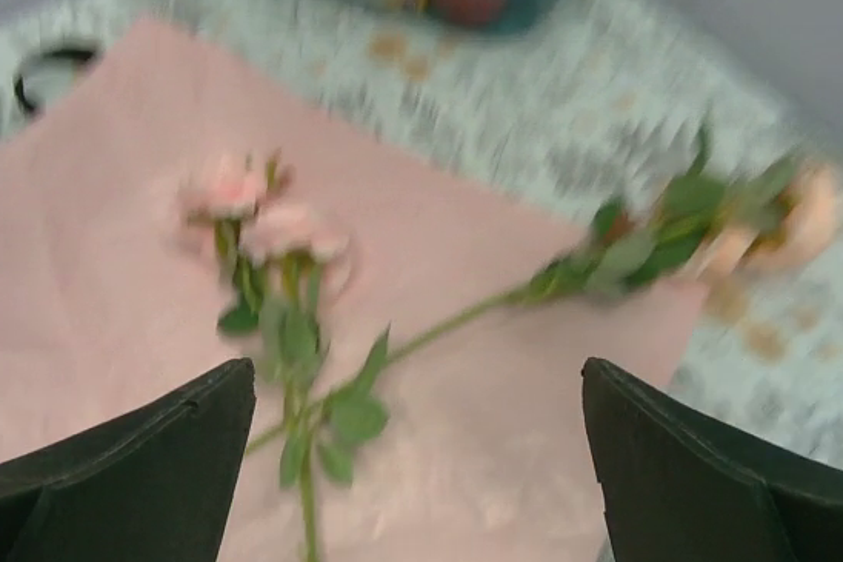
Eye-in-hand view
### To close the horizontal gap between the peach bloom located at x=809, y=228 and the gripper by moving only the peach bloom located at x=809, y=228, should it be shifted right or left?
left

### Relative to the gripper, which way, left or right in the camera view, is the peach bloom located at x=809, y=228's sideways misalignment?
right

